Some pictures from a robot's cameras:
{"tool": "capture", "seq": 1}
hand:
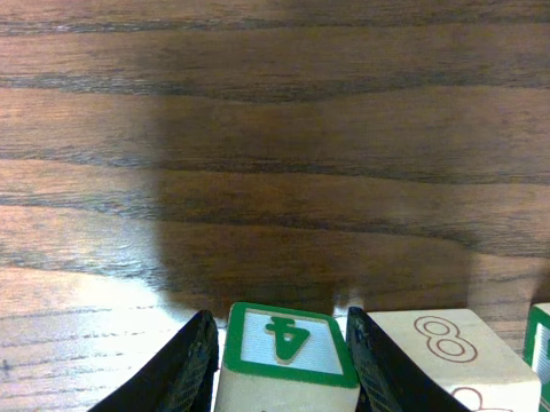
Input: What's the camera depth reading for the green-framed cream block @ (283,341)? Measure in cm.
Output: The camera sees the green-framed cream block @ (283,341) at a depth of 8.9 centimetres.
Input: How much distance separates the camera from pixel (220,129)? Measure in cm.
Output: Pixel (220,129) lies at roughly 9.3 centimetres from the camera.
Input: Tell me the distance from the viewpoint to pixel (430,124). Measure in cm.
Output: Pixel (430,124) appears at a camera distance of 9.4 centimetres.
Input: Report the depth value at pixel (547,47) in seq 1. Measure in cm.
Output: The depth at pixel (547,47) in seq 1 is 9.1 centimetres.
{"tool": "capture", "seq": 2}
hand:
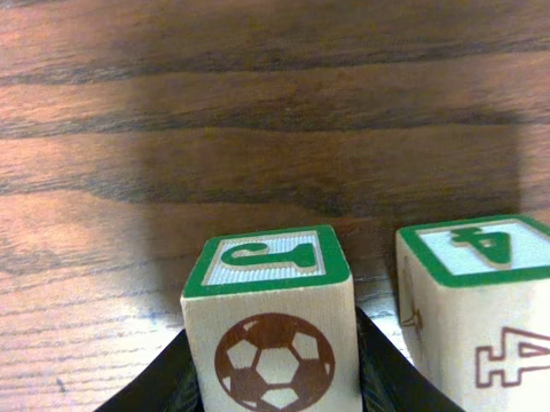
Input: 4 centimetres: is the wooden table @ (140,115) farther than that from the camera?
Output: yes
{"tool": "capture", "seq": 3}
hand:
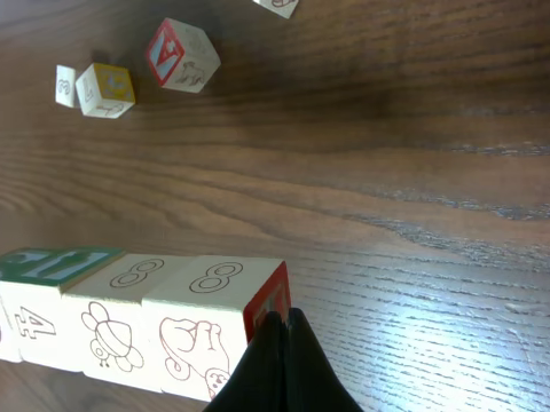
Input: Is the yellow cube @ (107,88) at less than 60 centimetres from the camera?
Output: yes
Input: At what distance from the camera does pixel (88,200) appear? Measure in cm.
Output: Pixel (88,200) has a depth from the camera of 35.6 centimetres.
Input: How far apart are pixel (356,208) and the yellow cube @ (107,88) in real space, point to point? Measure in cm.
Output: The 3D distance between pixel (356,208) and the yellow cube @ (107,88) comes to 20.8 centimetres.
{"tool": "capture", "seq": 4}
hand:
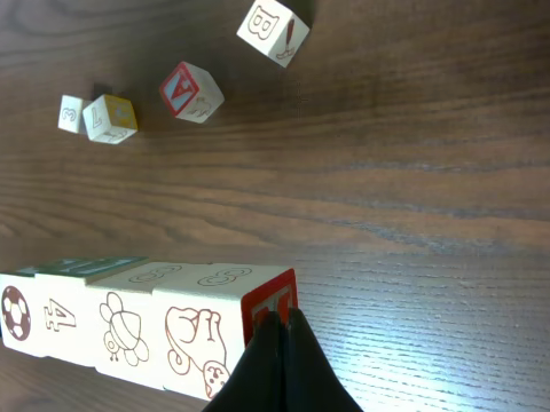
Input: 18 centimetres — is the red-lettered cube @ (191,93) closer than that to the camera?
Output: no
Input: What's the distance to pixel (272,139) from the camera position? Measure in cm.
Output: The depth at pixel (272,139) is 26.7 centimetres.
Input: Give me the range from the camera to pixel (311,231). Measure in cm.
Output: The distance from the camera to pixel (311,231) is 25.5 centimetres.
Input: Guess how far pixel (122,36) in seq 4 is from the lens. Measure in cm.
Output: In camera coordinates, pixel (122,36) in seq 4 has a depth of 33.6 centimetres.
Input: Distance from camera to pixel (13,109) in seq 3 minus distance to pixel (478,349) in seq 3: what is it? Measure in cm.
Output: The depth of pixel (13,109) in seq 3 minus the depth of pixel (478,349) in seq 3 comes out to 27.2 centimetres.
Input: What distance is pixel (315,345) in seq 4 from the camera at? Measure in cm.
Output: The photo places pixel (315,345) in seq 4 at a depth of 7.7 centimetres.
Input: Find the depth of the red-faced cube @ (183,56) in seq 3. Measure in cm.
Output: The z-distance from the camera to the red-faced cube @ (183,56) in seq 3 is 21.5 centimetres.
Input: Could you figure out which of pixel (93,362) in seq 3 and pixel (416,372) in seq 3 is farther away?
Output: Depth comparison of pixel (93,362) in seq 3 and pixel (416,372) in seq 3: the farther is pixel (416,372) in seq 3.
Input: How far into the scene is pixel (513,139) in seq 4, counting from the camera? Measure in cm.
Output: The camera sees pixel (513,139) in seq 4 at a depth of 19.8 centimetres.
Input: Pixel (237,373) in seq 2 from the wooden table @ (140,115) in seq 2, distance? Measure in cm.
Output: The direct distance between pixel (237,373) in seq 2 and the wooden table @ (140,115) in seq 2 works out to 5.9 centimetres.
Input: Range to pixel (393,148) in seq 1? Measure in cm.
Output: The camera is separated from pixel (393,148) in seq 1 by 9.5 centimetres.
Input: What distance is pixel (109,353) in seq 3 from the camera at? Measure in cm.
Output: Measured from the camera, pixel (109,353) in seq 3 is 10.8 centimetres away.
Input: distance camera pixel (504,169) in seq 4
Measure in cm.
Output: The camera is separated from pixel (504,169) in seq 4 by 20.1 centimetres.
